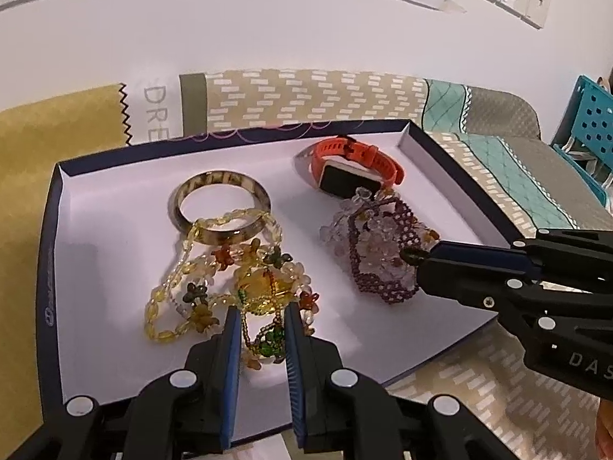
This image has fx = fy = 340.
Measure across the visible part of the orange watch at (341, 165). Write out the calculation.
True size ≈ 6.4 cm
Endpoints: (311, 155), (394, 184)
Size in the image = sqrt((394 - 311)^2 + (184 - 155)^2) = 88 px
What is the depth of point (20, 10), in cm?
17.2
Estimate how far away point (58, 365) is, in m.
0.118
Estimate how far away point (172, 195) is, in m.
0.215
